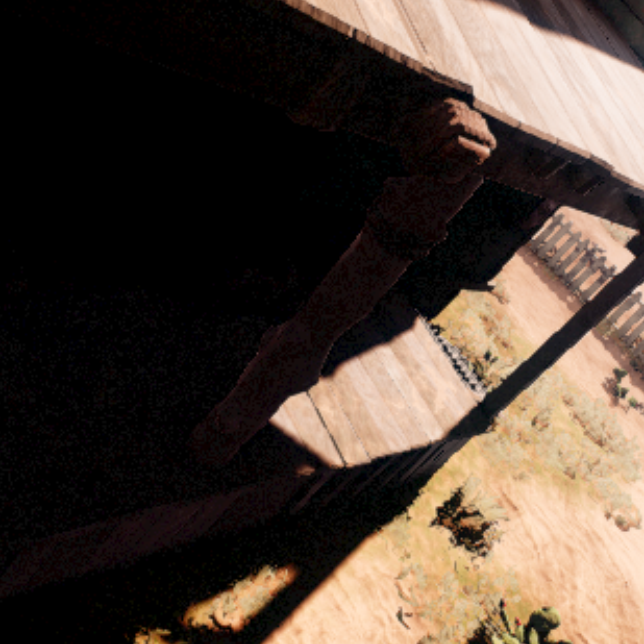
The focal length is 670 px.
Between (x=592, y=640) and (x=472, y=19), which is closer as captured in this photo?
(x=472, y=19)

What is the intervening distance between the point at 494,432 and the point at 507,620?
264 centimetres

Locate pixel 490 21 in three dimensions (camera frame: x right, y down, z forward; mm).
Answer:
(596, -1060, 2183)

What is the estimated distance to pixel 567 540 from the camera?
7228mm

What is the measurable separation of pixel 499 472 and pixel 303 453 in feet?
11.7

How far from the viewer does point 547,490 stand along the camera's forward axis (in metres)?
7.66

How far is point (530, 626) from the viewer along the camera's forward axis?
5702mm

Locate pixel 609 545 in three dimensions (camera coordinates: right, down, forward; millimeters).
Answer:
(3371, 2556, 7641)

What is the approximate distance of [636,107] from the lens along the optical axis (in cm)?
360

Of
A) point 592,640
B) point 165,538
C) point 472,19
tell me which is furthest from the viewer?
point 592,640

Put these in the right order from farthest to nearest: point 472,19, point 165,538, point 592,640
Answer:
point 592,640, point 165,538, point 472,19

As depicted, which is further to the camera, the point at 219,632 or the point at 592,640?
the point at 592,640

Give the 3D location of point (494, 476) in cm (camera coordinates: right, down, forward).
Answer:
(192, 164, 727)

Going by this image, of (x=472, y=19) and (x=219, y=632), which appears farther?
(x=219, y=632)

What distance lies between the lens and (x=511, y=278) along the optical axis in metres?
11.9

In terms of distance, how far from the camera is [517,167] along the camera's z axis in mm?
2459

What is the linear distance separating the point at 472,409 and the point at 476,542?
1.28 m

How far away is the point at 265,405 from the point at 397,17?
248cm

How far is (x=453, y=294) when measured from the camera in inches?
337

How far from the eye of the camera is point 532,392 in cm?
889

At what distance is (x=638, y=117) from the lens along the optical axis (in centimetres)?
344

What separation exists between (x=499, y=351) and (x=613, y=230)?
37.1ft

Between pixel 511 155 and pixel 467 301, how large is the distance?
767 cm
